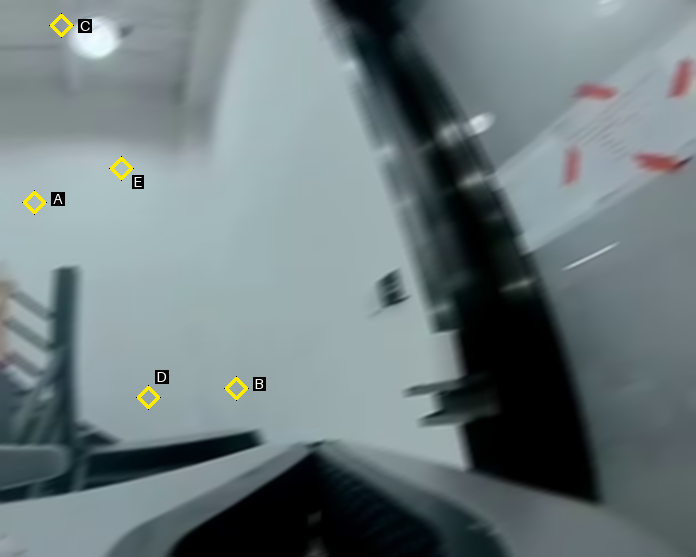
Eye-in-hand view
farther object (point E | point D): Point E.
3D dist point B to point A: 11.3 feet.
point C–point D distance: 16.6 feet.
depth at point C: 9.8 feet.
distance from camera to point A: 10.1 feet.
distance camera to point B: 8.9 feet.
